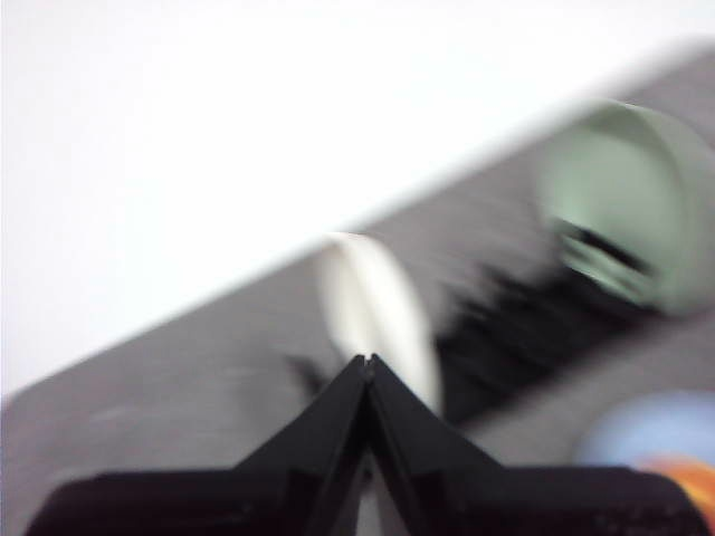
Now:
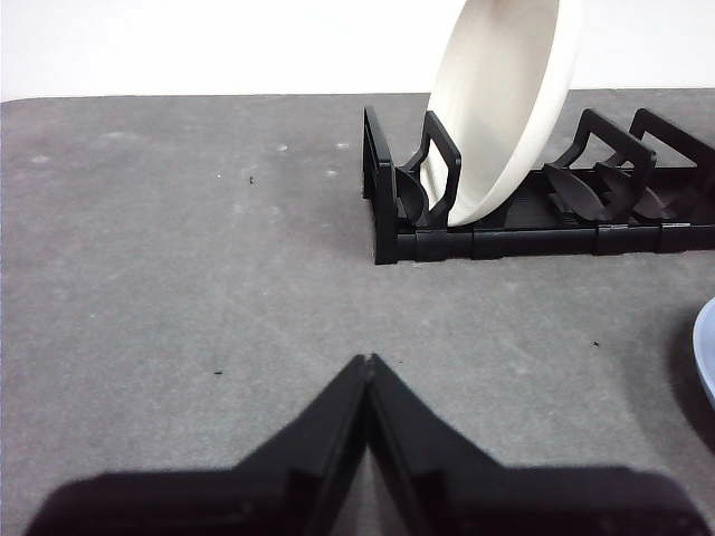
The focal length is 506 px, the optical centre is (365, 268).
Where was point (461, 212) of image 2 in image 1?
hidden
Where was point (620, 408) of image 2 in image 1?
out of view
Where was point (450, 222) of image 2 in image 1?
hidden
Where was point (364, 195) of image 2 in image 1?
hidden
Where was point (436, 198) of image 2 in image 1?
hidden
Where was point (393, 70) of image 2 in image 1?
[300, 242]
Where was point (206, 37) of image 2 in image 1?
[140, 287]
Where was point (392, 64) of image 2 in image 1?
[297, 238]
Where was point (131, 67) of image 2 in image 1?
[89, 334]
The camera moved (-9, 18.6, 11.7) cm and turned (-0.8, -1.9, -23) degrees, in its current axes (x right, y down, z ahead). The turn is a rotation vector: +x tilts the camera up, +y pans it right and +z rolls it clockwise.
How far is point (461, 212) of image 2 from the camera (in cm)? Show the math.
Same point in image 1: hidden, so can't triangulate
Estimated depth ≈ 34.9 cm
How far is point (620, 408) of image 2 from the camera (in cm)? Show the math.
Same point in image 1: out of view, so can't triangulate
Estimated depth ≈ 26.2 cm
